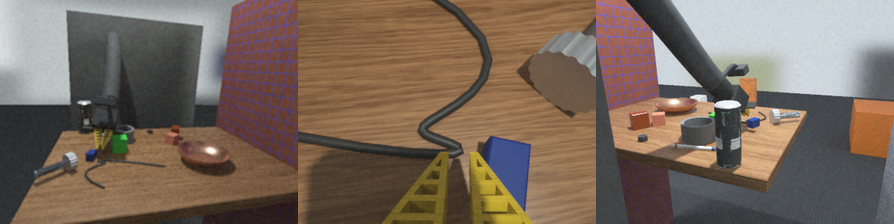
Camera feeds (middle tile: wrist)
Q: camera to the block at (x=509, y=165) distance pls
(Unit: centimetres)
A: 13.8 centimetres
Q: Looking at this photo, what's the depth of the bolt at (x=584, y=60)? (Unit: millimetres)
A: 139 millimetres
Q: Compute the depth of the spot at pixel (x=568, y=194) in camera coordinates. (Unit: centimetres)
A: 16.0 centimetres
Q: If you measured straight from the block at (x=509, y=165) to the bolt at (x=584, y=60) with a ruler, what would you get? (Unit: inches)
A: 2.7 inches
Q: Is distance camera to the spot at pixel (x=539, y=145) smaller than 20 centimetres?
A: yes
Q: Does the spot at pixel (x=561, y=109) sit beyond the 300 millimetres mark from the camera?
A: no
